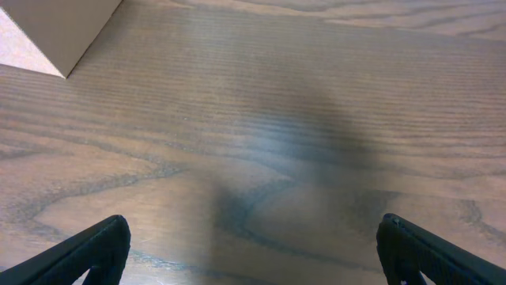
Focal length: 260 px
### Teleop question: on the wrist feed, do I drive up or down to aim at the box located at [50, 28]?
up

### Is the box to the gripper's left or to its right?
left

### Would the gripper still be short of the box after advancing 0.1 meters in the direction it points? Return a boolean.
True

